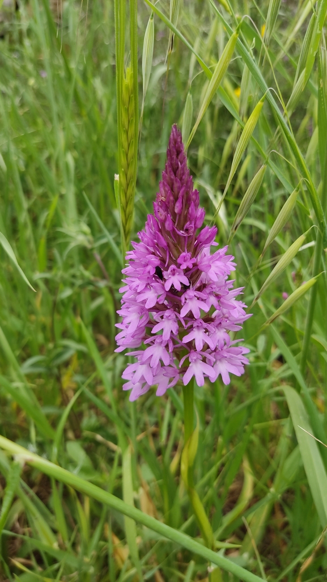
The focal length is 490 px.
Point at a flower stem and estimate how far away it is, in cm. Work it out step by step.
Position in the image: (189, 465)
Edges: (184, 386), (208, 546)
Size in pixels = sqrt((208 - 184)**2 + (546 - 386)**2) = 162 px
Actual size ~ 4.8 cm
Distance = focal length * actual size / size in pixels = 490 * 4.8 / 162 = 14.5 cm
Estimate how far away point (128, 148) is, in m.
0.138
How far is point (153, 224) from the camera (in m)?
0.136
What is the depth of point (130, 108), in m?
0.133
